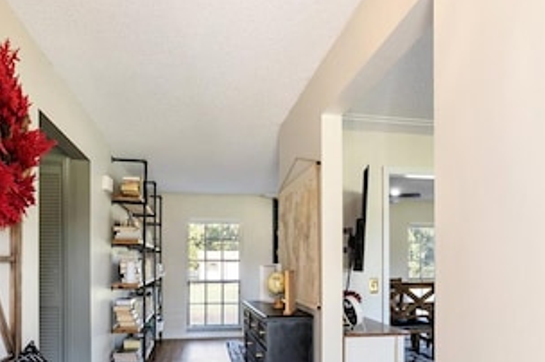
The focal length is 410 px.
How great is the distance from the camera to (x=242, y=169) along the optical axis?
538cm

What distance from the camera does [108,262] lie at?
13.7 feet

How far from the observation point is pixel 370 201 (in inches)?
130

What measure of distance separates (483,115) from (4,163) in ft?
6.00

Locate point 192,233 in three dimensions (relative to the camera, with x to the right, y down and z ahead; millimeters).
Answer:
(-1412, 1021, 7326)

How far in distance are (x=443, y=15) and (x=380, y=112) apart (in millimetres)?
1789

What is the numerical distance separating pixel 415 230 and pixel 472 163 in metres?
6.44

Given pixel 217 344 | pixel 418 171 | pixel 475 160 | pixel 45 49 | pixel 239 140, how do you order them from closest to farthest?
pixel 475 160 → pixel 45 49 → pixel 418 171 → pixel 239 140 → pixel 217 344

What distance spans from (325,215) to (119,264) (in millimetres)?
2848

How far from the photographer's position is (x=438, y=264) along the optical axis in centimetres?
128

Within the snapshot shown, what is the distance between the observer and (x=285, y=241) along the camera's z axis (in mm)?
3430

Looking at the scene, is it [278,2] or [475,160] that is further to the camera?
[278,2]

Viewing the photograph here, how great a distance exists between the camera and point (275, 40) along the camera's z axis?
94.0 inches

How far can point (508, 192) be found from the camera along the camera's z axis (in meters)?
1.00

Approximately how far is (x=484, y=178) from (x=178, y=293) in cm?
668

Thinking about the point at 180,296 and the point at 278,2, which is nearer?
the point at 278,2

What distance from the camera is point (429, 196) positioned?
6.59 meters

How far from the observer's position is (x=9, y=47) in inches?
81.3

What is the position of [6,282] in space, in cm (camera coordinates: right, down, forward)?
(-131, 52, 200)

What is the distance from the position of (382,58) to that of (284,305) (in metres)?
1.80

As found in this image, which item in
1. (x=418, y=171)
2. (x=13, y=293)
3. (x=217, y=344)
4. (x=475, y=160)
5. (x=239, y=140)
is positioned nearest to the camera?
(x=475, y=160)

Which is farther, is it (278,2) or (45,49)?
(45,49)

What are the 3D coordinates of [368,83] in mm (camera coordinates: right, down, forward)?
(486, -455, 2175)
